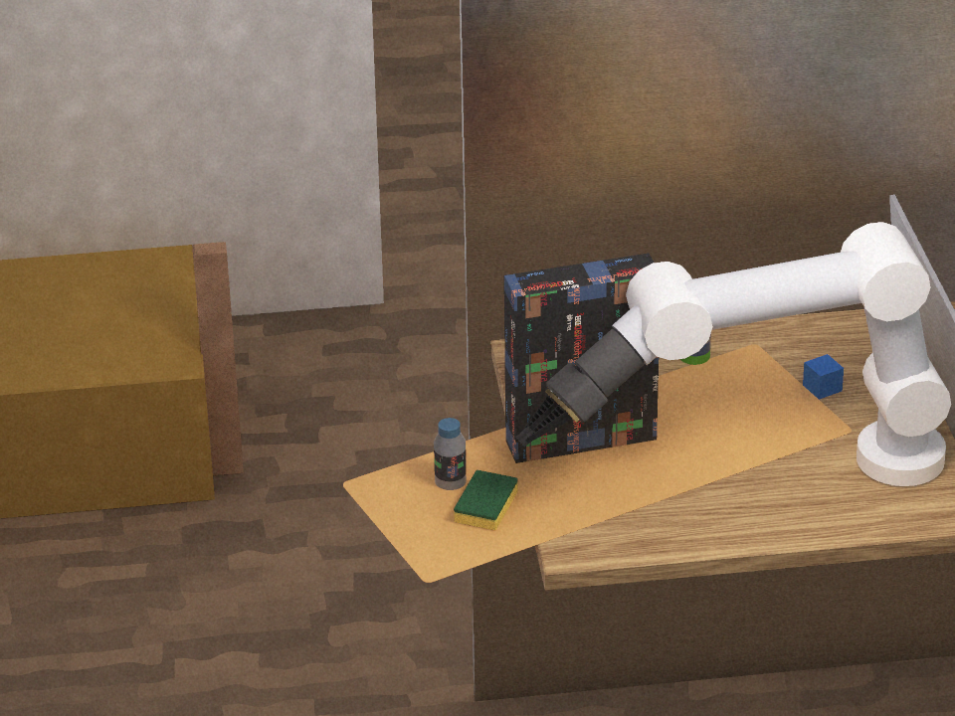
Straight-line distance, the box located at <560, 336> to the sponge located at <485, 500>: 0.24 m.
The distance from point <752, 220> to the cube located at <823, 376> is 0.43 m.
Comparing how far the sponge located at <485, 500> and point <393, 252> are from the camera, the nearer is the sponge located at <485, 500>.
